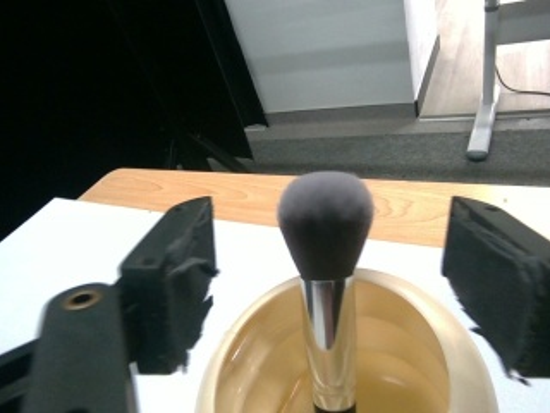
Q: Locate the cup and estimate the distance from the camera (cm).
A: (456, 353), 11 cm
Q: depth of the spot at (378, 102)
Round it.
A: 166 cm
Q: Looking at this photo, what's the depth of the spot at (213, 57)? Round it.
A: 133 cm
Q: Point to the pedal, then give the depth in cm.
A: not found
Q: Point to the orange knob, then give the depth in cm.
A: not visible
